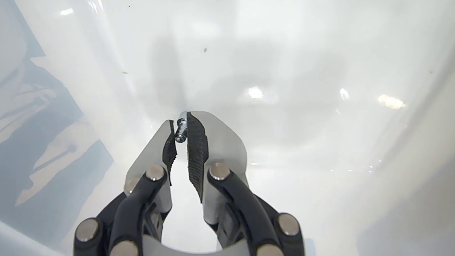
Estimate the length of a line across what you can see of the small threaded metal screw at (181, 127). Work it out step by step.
Real size ≈ 1.8 cm
Endpoints: (181, 117), (181, 143)
Size in pixels = 143 - 117 = 26 px
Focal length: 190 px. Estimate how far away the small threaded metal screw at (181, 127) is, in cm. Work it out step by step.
Depth = focal length · real size / size in pixels = 190 · 1.8 / 26 = 13.2 cm
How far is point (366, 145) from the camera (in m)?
0.127
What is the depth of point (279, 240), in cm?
6.5
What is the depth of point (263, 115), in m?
0.125
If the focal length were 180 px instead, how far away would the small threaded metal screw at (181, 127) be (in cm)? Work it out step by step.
Depth = focal length · real size / size in pixels = 180 · 1.8 / 26 = 12.5 cm
